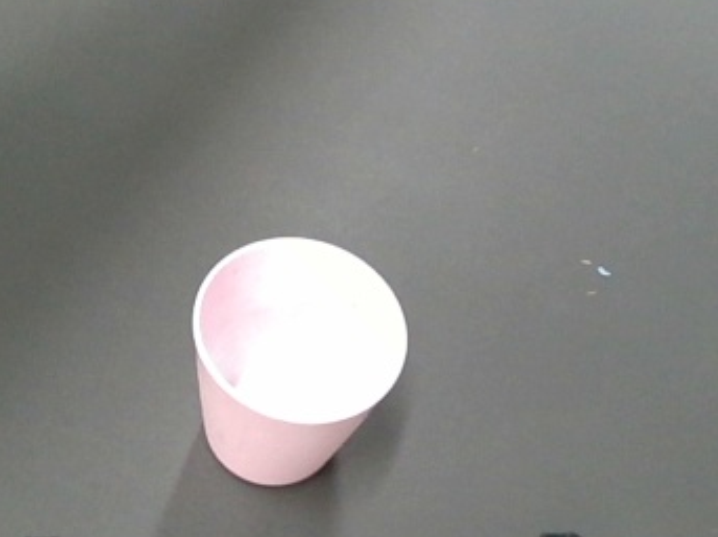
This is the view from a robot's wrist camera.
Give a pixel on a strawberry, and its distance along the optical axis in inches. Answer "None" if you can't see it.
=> None
Along the viewing direction, how far away is the cup? Answer "None" if you can't see it.
=> The camera depth at the cup is 13.6 inches.
How much distance separates the camera from pixel (504, 145)?
=> From where the picture was taken, pixel (504, 145) is about 19.5 inches away.
How far from the camera would you say pixel (672, 466) is?
=> As far as I can tell, pixel (672, 466) is 15.1 inches from the camera.
